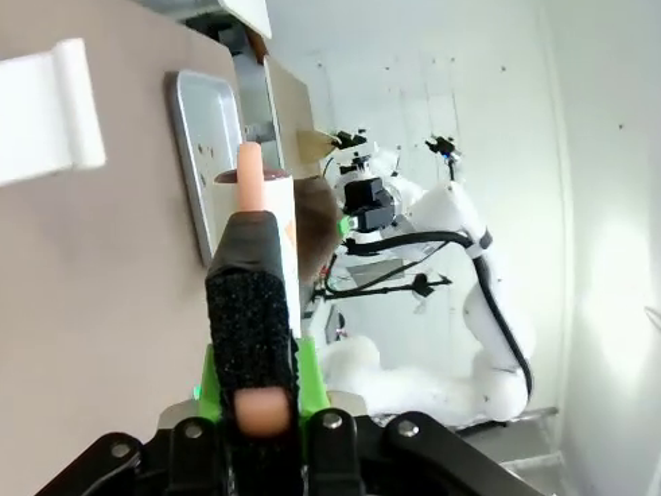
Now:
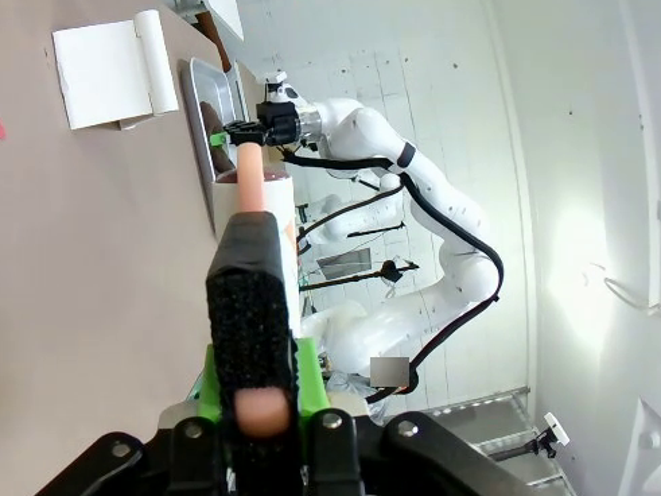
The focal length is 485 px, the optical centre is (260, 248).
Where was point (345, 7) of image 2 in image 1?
[391, 2]
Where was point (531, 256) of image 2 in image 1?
[570, 273]
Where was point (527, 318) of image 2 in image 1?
[561, 337]
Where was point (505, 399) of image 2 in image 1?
[532, 418]
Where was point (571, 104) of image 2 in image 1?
[621, 118]
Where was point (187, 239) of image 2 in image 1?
[156, 283]
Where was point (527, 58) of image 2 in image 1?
[577, 66]
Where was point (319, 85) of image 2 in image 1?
[360, 84]
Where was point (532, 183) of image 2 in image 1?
[576, 198]
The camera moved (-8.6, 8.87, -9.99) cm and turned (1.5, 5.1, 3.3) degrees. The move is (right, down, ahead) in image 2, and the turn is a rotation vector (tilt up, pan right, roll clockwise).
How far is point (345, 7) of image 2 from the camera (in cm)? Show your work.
In image 1: (391, 2)
Lens distortion: too large to triangulate
Estimated depth ≈ 372.2 cm
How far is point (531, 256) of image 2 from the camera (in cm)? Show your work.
In image 1: (570, 273)
Lens distortion: too large to triangulate
Estimated depth ≈ 362.8 cm
